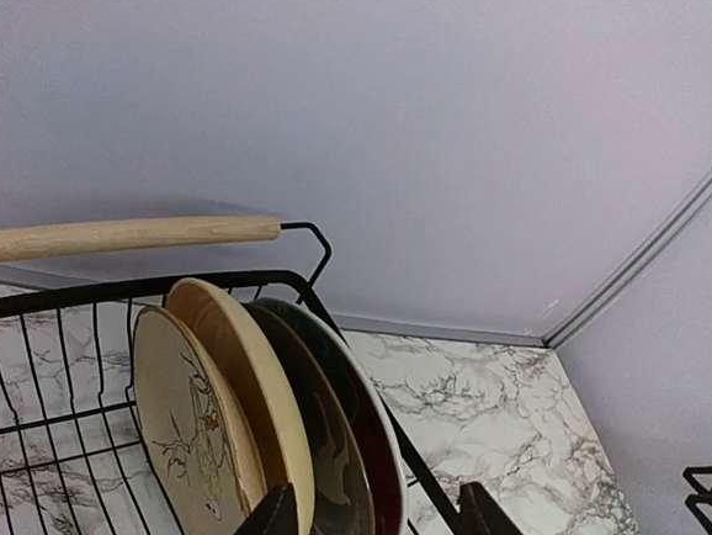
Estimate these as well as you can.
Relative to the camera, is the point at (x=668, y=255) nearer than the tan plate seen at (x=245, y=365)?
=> No
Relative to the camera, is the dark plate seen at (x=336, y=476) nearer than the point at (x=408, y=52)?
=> Yes
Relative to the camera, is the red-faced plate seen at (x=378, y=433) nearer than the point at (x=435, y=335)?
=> Yes
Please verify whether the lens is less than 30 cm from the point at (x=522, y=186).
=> No
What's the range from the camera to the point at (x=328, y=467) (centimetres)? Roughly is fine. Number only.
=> 20
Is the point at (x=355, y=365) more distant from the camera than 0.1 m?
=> Yes
